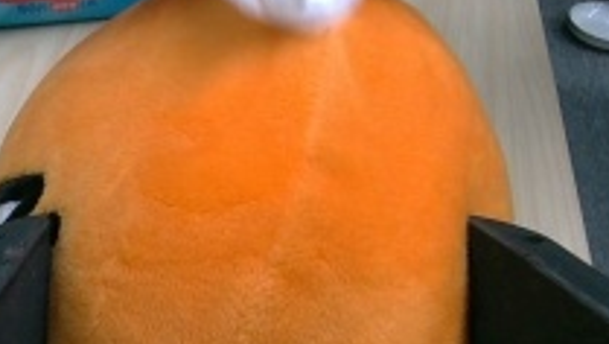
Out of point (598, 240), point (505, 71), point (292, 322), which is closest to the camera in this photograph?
point (292, 322)

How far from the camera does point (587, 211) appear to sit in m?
1.20

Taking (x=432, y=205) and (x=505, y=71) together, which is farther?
(x=505, y=71)

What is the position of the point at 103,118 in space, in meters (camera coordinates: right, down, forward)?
(-0.029, -0.008, 0.089)

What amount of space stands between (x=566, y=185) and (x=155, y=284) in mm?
218

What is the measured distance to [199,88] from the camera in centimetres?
8.6

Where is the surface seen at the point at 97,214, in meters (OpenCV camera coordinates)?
(-0.028, 0.006, 0.081)

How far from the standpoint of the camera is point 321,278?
3.05 inches

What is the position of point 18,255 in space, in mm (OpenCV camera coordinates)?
(-35, 10, 72)

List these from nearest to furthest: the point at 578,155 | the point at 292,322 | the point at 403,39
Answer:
1. the point at 292,322
2. the point at 403,39
3. the point at 578,155

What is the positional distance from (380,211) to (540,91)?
0.24 meters

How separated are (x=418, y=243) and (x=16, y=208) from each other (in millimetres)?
59

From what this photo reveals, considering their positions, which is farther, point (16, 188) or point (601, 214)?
point (601, 214)

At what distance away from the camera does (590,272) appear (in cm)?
8.2

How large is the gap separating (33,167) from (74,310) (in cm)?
2.6

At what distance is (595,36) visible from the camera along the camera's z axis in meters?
1.53

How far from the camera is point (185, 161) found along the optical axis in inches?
3.17

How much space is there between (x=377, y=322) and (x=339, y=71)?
0.132 ft

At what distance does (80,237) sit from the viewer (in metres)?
0.08

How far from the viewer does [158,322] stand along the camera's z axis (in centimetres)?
7.5

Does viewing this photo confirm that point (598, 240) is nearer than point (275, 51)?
No

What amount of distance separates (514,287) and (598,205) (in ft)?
4.01

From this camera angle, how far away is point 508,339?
0.09 meters
